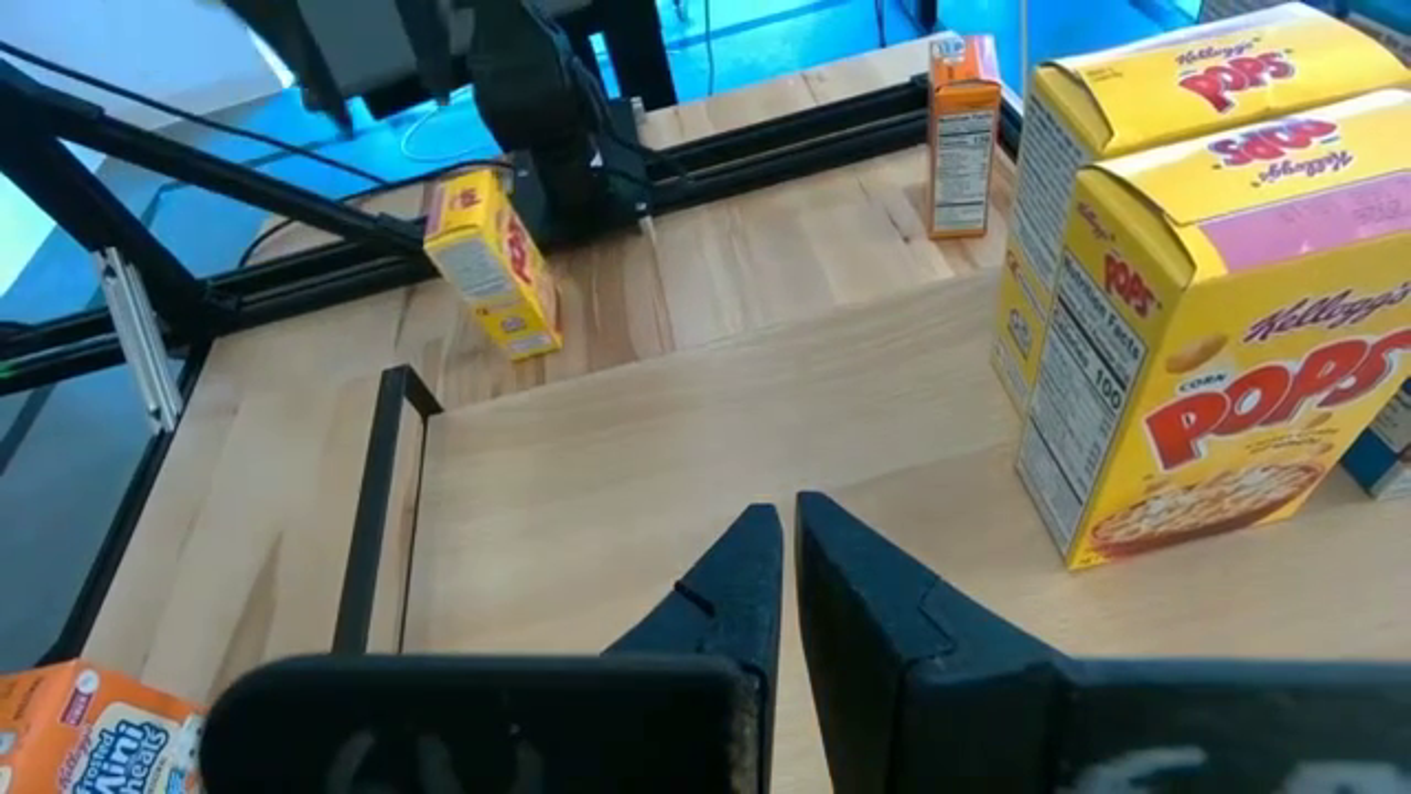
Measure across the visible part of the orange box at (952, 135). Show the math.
True span ≈ 4.4 cm
Edge pixels: (928, 135), (994, 136)
Span in the image = √((994 − 928)² + (136 − 135)²) = 66 px
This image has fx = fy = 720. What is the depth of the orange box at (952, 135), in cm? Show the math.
Distance from the camera = focal length × true span ÷ span in the image = 720 × 4.4 ÷ 66 = 48.0 cm
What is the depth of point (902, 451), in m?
0.268
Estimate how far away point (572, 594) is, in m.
0.256
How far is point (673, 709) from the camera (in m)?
0.035
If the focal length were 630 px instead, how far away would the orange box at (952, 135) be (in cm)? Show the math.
Distance from the camera = focal length × true span ÷ span in the image = 630 × 4.4 ÷ 66 = 42.0 cm
